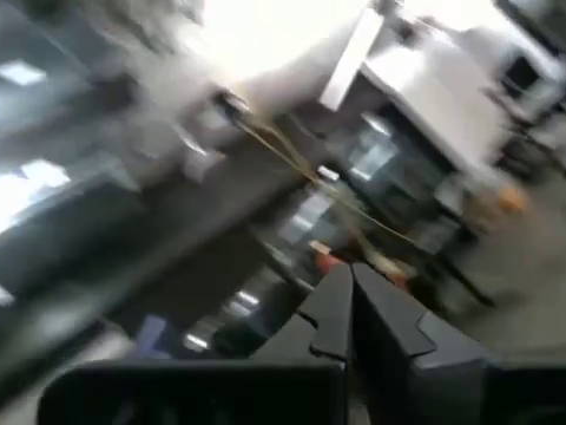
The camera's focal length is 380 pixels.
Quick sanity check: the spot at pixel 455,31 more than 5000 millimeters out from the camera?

Nope

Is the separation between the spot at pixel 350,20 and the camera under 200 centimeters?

Nope

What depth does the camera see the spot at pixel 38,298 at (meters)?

3.215 meters

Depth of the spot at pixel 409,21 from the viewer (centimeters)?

303.0 centimeters

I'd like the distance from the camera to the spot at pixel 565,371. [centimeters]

3.2 centimeters

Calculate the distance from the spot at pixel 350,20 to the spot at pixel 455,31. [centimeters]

85.1 centimeters

